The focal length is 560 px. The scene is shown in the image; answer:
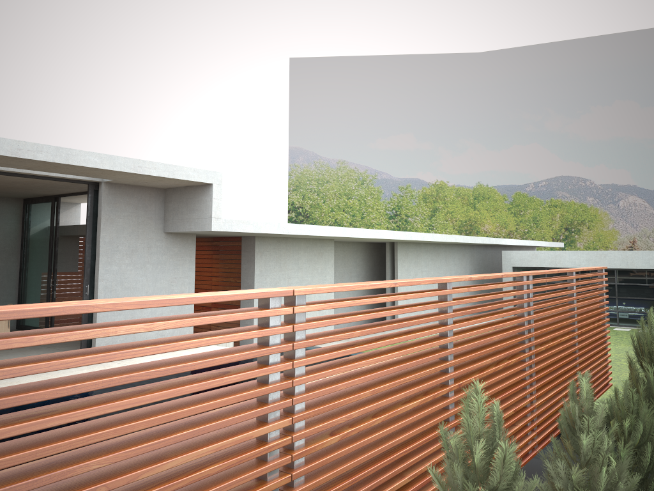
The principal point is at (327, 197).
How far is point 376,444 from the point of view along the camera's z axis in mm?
3330

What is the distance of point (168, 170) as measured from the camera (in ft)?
33.4

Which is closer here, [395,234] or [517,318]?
[517,318]

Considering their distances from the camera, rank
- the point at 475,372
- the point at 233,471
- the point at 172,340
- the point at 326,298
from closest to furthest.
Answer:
1. the point at 172,340
2. the point at 233,471
3. the point at 475,372
4. the point at 326,298

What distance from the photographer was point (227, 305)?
48.4 ft

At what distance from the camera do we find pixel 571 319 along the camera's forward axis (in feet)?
22.4

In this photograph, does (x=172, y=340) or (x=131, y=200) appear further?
(x=131, y=200)

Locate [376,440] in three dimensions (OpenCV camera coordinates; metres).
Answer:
(0.30, 1.45, 3.39)

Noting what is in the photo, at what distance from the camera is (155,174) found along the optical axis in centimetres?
996

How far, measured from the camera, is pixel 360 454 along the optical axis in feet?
10.3

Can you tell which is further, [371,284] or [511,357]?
[511,357]

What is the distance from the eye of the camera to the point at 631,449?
5.18 metres

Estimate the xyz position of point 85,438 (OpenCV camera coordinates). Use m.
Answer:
(-0.79, 0.79, 1.85)

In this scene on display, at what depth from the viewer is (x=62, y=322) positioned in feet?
50.3

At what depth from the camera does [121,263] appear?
11007mm

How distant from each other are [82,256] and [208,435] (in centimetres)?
1495

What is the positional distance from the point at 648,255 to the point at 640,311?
6.72 feet

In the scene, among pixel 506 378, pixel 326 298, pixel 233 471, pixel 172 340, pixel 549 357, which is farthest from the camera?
pixel 326 298

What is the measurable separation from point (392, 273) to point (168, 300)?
18.1 m

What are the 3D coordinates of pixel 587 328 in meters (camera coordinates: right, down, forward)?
(3.40, 1.70, 7.35)

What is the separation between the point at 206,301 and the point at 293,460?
3.13 feet

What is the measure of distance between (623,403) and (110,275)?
8.86 metres

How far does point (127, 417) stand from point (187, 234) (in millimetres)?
10513
